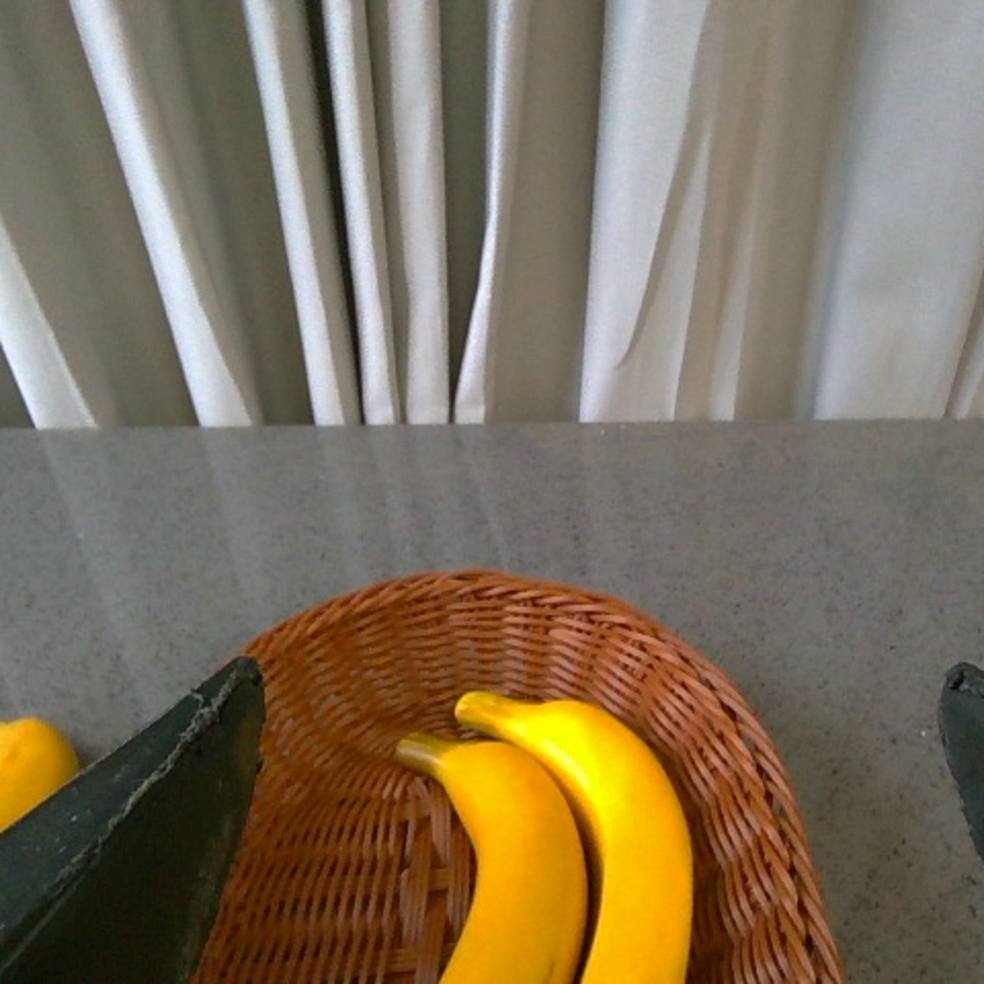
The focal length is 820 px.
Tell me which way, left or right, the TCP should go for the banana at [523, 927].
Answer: left
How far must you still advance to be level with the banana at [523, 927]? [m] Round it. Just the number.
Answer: 0.07
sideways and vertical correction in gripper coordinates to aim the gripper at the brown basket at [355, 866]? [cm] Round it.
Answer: 8 left, then 21 down
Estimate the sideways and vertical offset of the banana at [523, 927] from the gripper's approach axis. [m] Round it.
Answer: 0.01 left, then 0.17 down
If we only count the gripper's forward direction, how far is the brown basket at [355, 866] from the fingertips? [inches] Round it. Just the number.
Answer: 5
